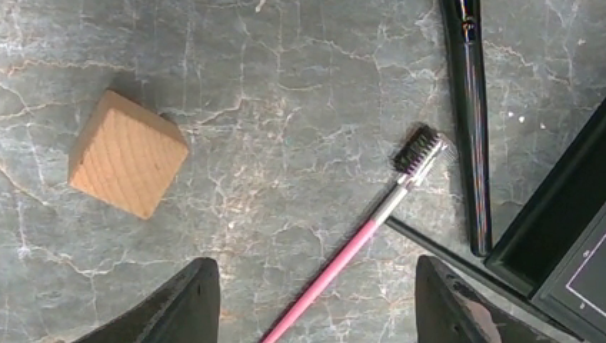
> How far off is the surface at (546,310) from whoever took this picture in centimeters? A rough figure will do. Tell me briefly.
It's roughly 28 cm from the lens.
> how far away is the surface at (222,190) from the camera in this shot
[centimeters] A rough figure will do. Tell me briefly.
That's 25 cm.
> When you look at this picture and think about how far things are from the camera, which would you say is nearer, the surface at (239,246) or the surface at (153,156)? Tell me briefly.
Closer: the surface at (153,156)
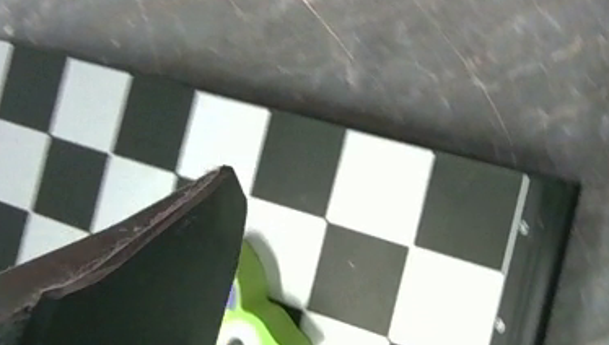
> How far off is the surface at (183,230) from whoever took this picture in centimeters? A rough figure will do. Tell me briefly.
It's roughly 12 cm from the lens.
> how far away is the surface at (77,69) from the camera in this shot
[centimeters] A rough figure will do. Tell me briefly.
That's 34 cm.
> When you look at this picture and think about how far things are from the camera, which would you say is nearer, the surface at (69,261) or the surface at (344,161)? Tell me briefly.
Closer: the surface at (69,261)
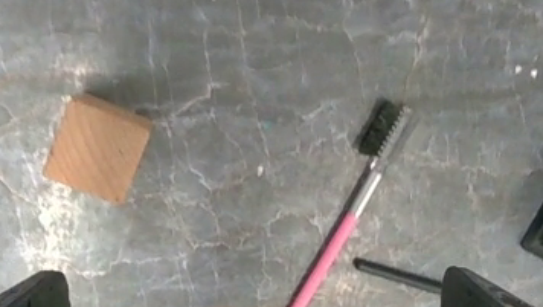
> How far off is the surface at (270,153) from whoever took this picture in centimeters? A rough figure will do. Tell me briefly.
It's roughly 27 cm from the lens.
> how far away is the surface at (29,77) from the camera in this shot
[centimeters] A rough figure will do. Tell me briefly.
That's 25 cm.
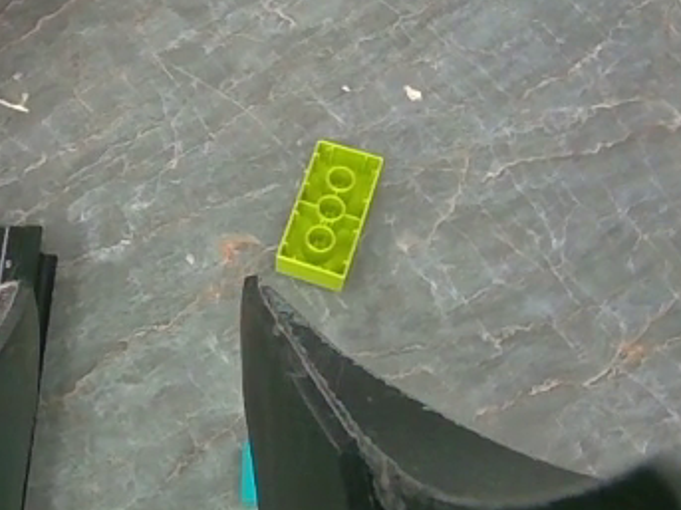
> How far off is the surface at (515,346) from whoever took this picture in centimeters? A rough figure will do. Tell me briefly.
It's roughly 41 cm from the lens.
> how far away is the surface at (402,62) from the camera in this shot
[centimeters] A rough figure will do. Tell me briefly.
That's 46 cm.
